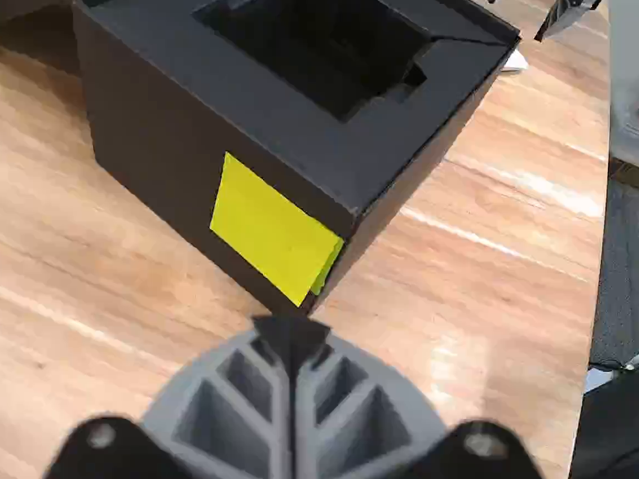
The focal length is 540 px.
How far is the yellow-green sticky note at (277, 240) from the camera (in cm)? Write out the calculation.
Real span ≈ 8.3 cm
Opposite edges: (217, 194), (325, 277)
Span in pixels = √((325 − 217)² + (277 − 194)²) = 136 px
Distance from the camera = focal length × real span ÷ span in pixels = 540 × 8.3 ÷ 136 = 33.0 cm
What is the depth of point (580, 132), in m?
0.57
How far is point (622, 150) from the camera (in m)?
1.57
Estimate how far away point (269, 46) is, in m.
0.43
